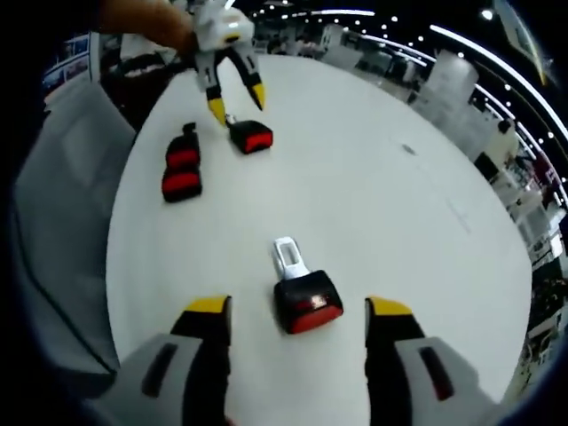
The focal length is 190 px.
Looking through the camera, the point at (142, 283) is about 14.1 centimeters away.
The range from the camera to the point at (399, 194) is 27.8 centimeters.
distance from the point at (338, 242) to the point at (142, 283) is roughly 22.2 centimeters
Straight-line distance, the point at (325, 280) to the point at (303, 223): 8.3 centimeters.
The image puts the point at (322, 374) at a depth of 12.3 centimeters.
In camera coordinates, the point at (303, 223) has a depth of 21.5 centimeters.
